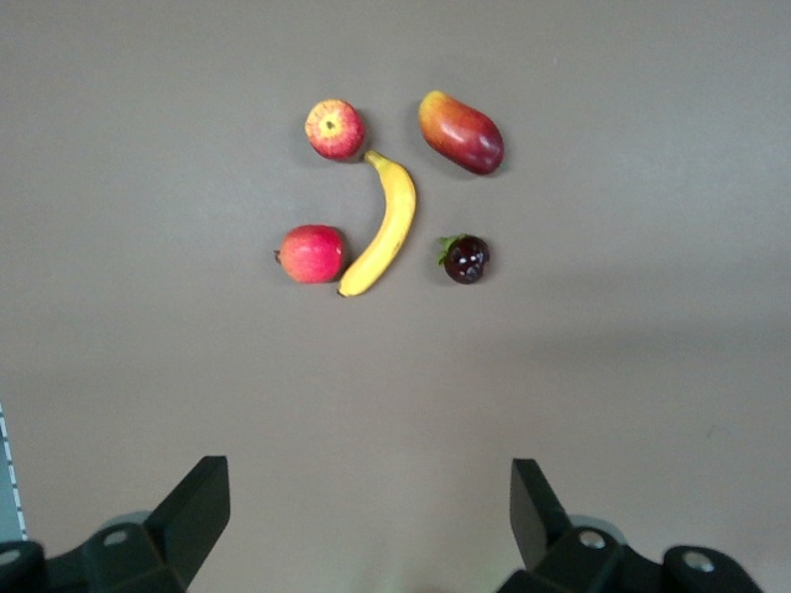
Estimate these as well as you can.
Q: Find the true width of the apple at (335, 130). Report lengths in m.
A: 0.071
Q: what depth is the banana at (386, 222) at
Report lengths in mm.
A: 608
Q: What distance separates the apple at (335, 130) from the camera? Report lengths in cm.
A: 56.7
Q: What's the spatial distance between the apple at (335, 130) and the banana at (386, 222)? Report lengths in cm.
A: 12.6
